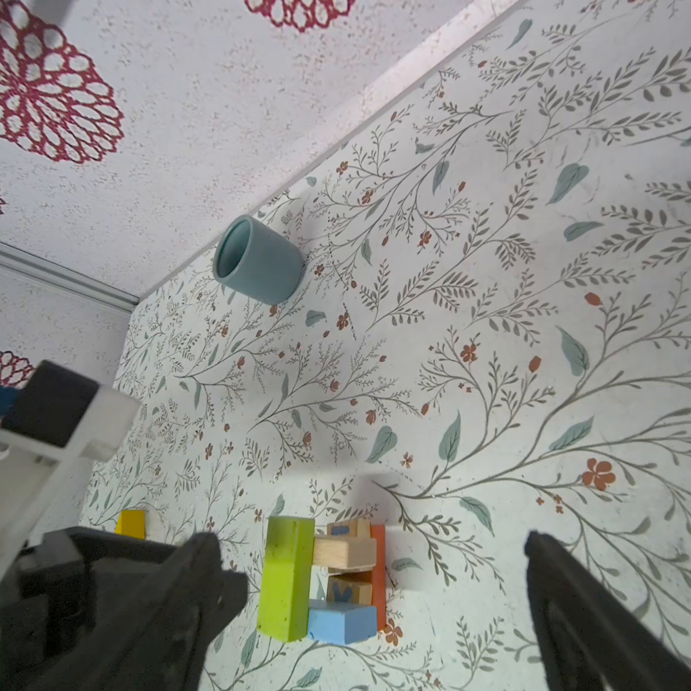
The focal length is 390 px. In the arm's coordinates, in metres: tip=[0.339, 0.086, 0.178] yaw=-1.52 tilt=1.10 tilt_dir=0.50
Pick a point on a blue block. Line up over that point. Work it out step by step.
Blue block: at (340, 622)
Going straight down, the gripper lands at: (567, 548)
Offset right in the image ≈ -0.110 m
Offset up in the image ≈ -0.034 m
Image right, in the arm's axes = (cos(yaw), sin(yaw)) = (cos(-1.52), sin(-1.52)) = (0.051, -0.999)
Image up, in the arm's axes = (-sin(yaw), cos(yaw)) = (0.999, 0.051)
Move = offset right × image right + offset up × image up = -0.110 × (0.051, -0.999) + (-0.034) × (0.999, 0.051) = (-0.040, 0.108) m
New position = tip + move = (0.339, 0.086) + (-0.040, 0.108) = (0.299, 0.194) m
Distance to move = √((-0.040)² + 0.108²) = 0.115 m
Lined up already (within 0.02 m)? 0.115 ≥ 0.02, so no
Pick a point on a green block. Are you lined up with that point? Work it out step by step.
Green block: at (291, 534)
Going straight down, the gripper lands at: (567, 548)
Offset right in the image ≈ -0.137 m
Offset up in the image ≈ 0.008 m
Image right, in the arm's axes = (cos(yaw), sin(yaw)) = (cos(-1.52), sin(-1.52)) = (0.051, -0.999)
Image up, in the arm's axes = (-sin(yaw), cos(yaw)) = (0.999, 0.051)
Move = offset right × image right + offset up × image up = -0.137 × (0.051, -0.999) + 0.008 × (0.999, 0.051) = (0.001, 0.137) m
New position = tip + move = (0.339, 0.086) + (0.001, 0.137) = (0.340, 0.223) m
Distance to move = √(0.001² + 0.137²) = 0.137 m
Lined up (within 0.02 m)? 0.137 ≥ 0.02, so no
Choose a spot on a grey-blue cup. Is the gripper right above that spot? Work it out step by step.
Grey-blue cup: at (256, 262)
Going straight down, the gripper lands at: (567, 548)
Offset right in the image ≈ -0.233 m
Offset up in the image ≈ 0.248 m
Image right, in the arm's axes = (cos(yaw), sin(yaw)) = (cos(-1.52), sin(-1.52)) = (0.051, -0.999)
Image up, in the arm's axes = (-sin(yaw), cos(yaw)) = (0.999, 0.051)
Move = offset right × image right + offset up × image up = -0.233 × (0.051, -0.999) + 0.248 × (0.999, 0.051) = (0.236, 0.245) m
New position = tip + move = (0.339, 0.086) + (0.236, 0.245) = (0.575, 0.331) m
Distance to move = √(0.236² + 0.245²) = 0.340 m
Lined up (within 0.02 m)? 0.340 ≥ 0.02, so no
